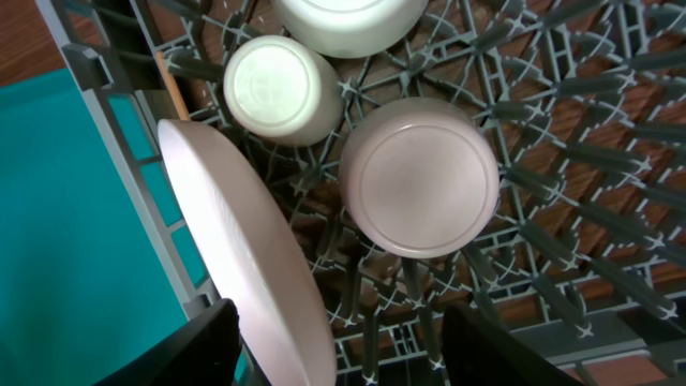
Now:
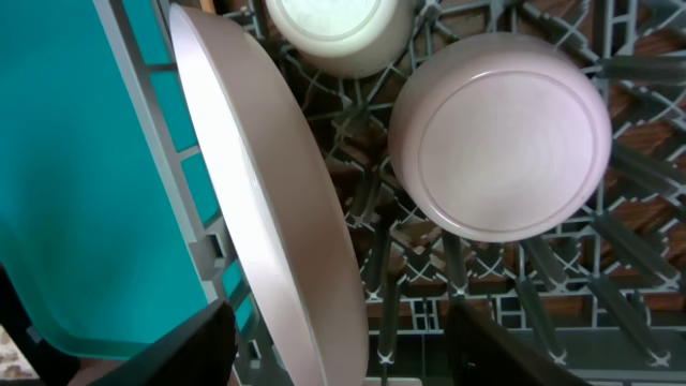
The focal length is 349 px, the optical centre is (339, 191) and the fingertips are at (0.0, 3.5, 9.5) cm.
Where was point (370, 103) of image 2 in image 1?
[322, 163]
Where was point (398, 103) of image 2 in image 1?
[342, 161]
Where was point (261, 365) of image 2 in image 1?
out of view
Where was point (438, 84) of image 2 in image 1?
[365, 143]
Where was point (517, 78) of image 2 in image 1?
[419, 131]
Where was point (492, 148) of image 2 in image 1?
[414, 184]
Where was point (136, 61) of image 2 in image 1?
[129, 159]
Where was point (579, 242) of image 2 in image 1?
[513, 249]
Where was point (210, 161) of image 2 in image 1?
[195, 230]
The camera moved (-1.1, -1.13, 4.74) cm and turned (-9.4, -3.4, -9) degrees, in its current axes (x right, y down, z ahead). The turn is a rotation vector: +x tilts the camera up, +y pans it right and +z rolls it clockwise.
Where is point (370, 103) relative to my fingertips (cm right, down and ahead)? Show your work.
In image 1: (322, 163)
Lens distortion: small
Without the rotation = (322, 163) rotated by (9.4, 3.4, 9) degrees = (352, 104)
Disparity in x = 352 - 370 = -18 px
Pixels from centre = 352 - 339 = 13 px
Depth = (focal length × move right - pixels from centre × move ahead) / disparity = (349 × (-1.1) - 13 × 4.74) / (-18) = (-383.9 - 61.62) / (-18) = -445.52 / (-18) = 24.8 cm
Right of the camera = (x - centre x) × depth / focal length = (370 - 339) × 24.8 / 349 = 2.2 cm
Down from the camera = (y - centre y) × depth / focal length = (103 - 191) × 24.8 / 349 = -6.3 cm
Offset = (right, down, depth) - fingertips = (2.2, -6.3, 24.8) - (0.0, 3.5, 9.5) = (2.2, -9.8, 15.3) cm
Would closing now pinch that exact spot? no
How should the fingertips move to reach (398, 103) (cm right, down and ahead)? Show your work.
In image 1: (342, 161)
Lens distortion: small
Without the rotation = (342, 161) rotated by (9.4, 3.4, 9) degrees = (372, 105)
Disparity in x = 372 - 398 = -26 px
Pixels from centre = 372 - 339 = 33 px
Depth = (focal length × move right - pixels from centre × move ahead) / disparity = (349 × (-1.1) - 33 × 4.74) / (-26) = (-383.9 - 156.42) / (-26) = -540.32 / (-26) = 20.8 cm
Right of the camera = (x - centre x) × depth / focal length = (398 - 339) × 20.8 / 349 = 3.5 cm
Down from the camera = (y - centre y) × depth / focal length = (103 - 191) × 20.8 / 349 = -5.2 cm
Offset = (right, down, depth) - fingertips = (3.5, -5.2, 20.8) - (0.0, 3.5, 9.5) = (3.5, -8.7, 11.3) cm
Would closing now pinch that exact spot? no
